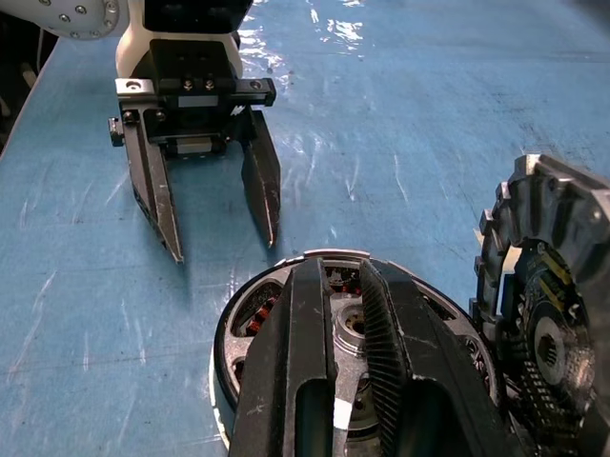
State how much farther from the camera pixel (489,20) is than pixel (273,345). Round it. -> 33 centimetres
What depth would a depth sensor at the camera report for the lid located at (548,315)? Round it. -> 9 centimetres
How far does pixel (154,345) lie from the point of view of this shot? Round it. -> 16 centimetres
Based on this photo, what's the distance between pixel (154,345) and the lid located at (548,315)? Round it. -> 14 centimetres
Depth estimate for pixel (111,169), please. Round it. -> 21 centimetres
